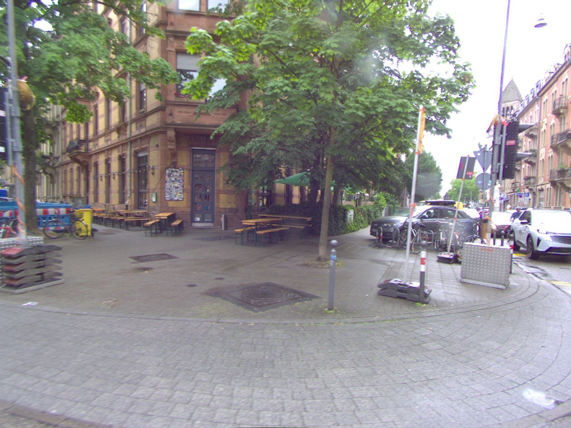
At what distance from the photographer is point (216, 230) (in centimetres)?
1506

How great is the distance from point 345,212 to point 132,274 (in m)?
12.3

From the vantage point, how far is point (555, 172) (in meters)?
35.3

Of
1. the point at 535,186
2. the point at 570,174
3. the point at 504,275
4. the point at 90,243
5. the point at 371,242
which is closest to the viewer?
the point at 504,275

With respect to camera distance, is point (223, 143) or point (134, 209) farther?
point (134, 209)

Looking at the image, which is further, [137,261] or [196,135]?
[196,135]

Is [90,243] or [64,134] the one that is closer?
[90,243]

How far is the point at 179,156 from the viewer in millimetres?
15767

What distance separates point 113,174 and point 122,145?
7.29 ft

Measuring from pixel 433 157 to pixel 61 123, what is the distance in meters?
63.7

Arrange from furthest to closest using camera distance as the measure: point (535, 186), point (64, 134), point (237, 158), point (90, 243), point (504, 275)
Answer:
point (535, 186) → point (64, 134) → point (237, 158) → point (90, 243) → point (504, 275)

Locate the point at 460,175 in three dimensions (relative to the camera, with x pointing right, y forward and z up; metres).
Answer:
(4.95, 10.14, 1.05)

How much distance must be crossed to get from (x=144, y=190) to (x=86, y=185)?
11.6m

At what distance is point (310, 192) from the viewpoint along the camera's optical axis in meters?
15.6

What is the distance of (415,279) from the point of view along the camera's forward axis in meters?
5.44

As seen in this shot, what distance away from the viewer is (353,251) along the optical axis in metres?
10.5

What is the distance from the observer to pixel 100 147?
71.5 feet

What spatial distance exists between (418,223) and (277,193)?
32.0 feet

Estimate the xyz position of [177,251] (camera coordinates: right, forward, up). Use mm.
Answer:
(-2986, 9615, -988)

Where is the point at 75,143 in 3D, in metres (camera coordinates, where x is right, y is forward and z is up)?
(-16.26, 26.76, 5.25)

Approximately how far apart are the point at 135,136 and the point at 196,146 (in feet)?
12.1

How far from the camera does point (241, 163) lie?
1421 cm

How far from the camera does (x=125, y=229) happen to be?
50.0 ft
